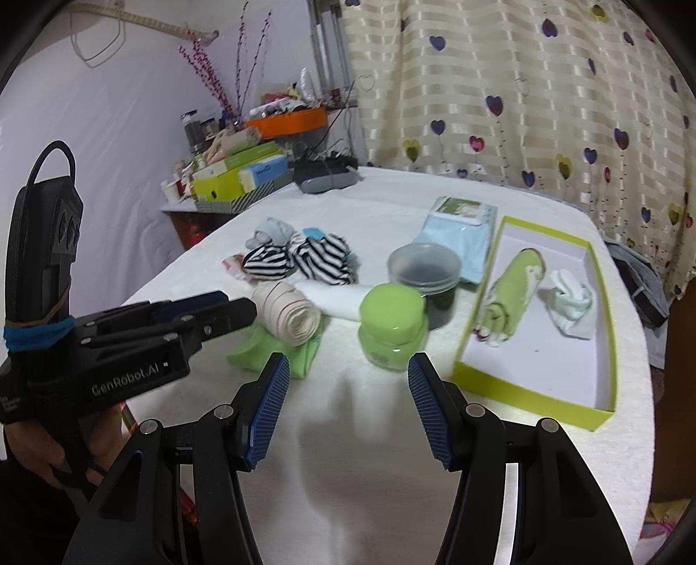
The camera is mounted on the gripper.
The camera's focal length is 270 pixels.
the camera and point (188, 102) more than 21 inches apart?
yes
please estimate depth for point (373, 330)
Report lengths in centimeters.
19 centimeters
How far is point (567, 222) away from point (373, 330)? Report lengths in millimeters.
472 millimeters
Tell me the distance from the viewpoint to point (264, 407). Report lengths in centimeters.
8 centimeters
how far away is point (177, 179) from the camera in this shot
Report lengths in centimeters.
95 centimeters
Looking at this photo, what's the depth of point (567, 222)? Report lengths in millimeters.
372 millimeters
